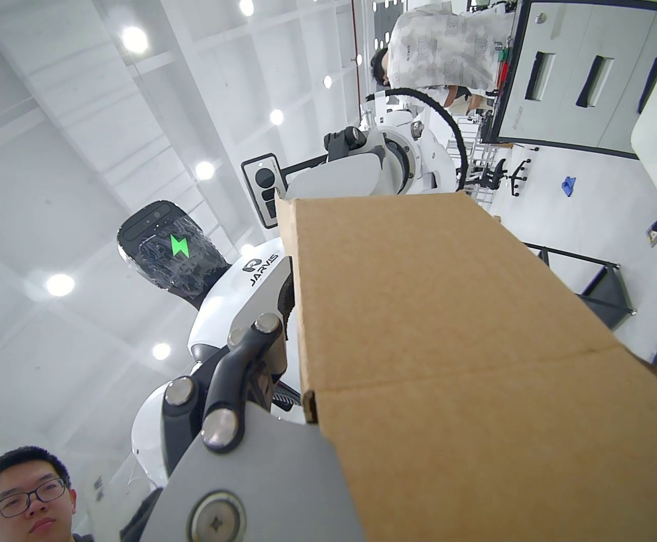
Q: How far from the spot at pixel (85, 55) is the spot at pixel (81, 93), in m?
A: 0.499 m
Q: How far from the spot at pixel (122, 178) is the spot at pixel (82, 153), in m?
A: 0.539 m
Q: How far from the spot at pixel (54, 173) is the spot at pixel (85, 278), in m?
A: 1.474 m
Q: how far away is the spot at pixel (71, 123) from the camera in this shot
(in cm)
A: 298.4 cm
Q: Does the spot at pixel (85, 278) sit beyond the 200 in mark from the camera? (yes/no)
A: no
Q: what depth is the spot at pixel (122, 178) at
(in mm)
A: 3539 mm
